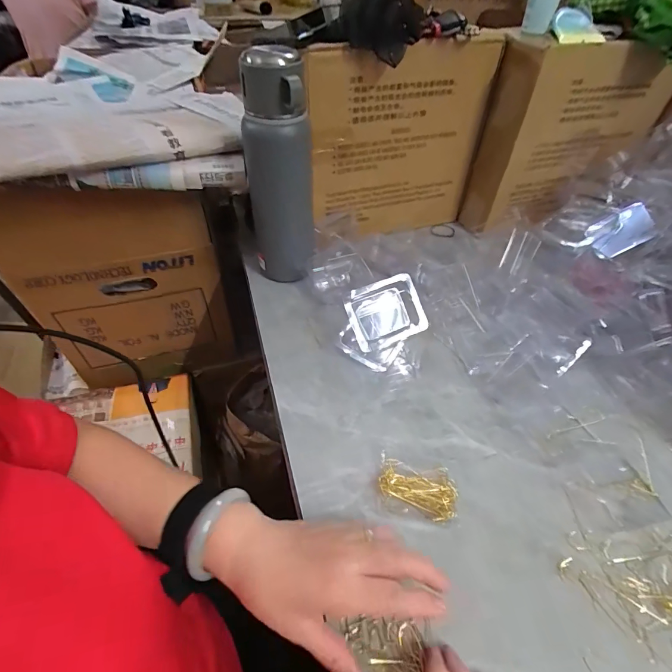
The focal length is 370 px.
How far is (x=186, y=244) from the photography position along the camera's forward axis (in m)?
0.64

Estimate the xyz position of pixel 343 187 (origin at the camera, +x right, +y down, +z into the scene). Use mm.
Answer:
(12, -229, 580)

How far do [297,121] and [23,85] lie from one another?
2.166 feet

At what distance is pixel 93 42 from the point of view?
3.468 ft

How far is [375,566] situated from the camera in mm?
261

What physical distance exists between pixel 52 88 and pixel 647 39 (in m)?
0.99

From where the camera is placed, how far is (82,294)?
25.69 inches

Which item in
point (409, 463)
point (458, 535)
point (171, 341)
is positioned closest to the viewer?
point (458, 535)

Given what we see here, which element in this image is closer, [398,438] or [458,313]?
[398,438]

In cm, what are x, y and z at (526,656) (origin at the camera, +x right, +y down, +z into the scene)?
(14.1, 23.8, 27.8)

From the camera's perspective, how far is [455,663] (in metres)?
0.26

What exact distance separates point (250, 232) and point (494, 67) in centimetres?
42.6

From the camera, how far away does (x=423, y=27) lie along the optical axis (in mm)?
448

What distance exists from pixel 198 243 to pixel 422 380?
446mm

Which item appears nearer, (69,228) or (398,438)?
(398,438)

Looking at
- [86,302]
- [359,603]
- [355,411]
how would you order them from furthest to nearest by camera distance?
[86,302] > [355,411] > [359,603]

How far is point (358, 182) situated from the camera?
584 millimetres

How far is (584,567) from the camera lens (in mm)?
318

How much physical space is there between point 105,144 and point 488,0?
2.242 feet

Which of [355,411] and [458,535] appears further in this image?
[355,411]

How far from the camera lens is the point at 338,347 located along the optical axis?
0.48m

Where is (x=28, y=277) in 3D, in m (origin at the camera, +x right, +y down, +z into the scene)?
(-0.490, -0.093, 0.597)

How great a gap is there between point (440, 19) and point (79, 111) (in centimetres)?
65.2
